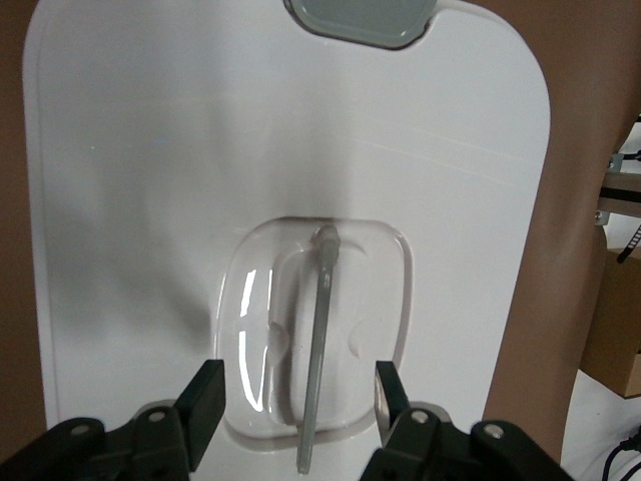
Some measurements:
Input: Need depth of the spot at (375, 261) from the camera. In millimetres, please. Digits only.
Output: 192
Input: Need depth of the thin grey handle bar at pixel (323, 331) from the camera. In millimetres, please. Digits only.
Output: 179
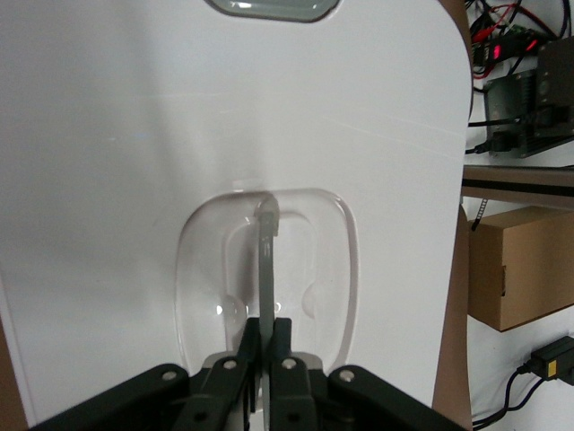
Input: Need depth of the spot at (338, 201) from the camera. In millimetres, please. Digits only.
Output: 189
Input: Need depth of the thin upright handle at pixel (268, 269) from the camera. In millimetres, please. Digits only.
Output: 156
